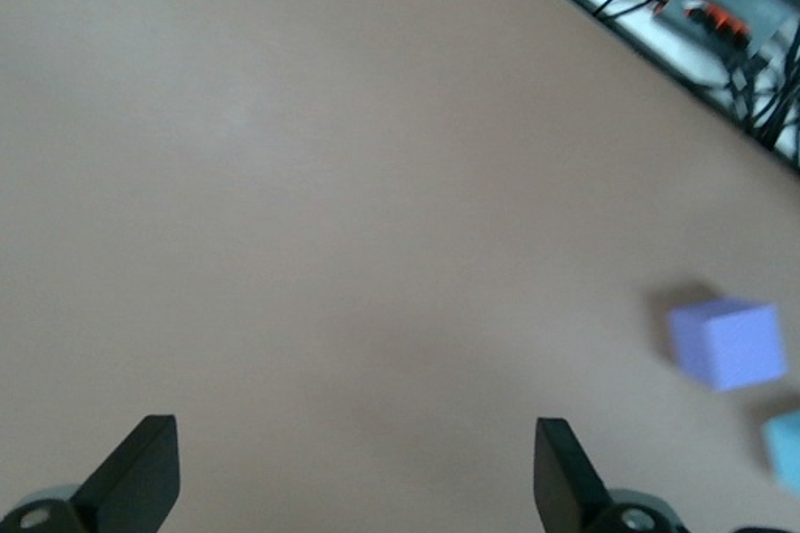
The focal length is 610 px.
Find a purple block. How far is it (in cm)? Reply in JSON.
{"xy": [726, 337], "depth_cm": 49.8}
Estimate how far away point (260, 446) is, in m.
0.530
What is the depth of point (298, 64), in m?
0.535
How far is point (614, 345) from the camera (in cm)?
55.3
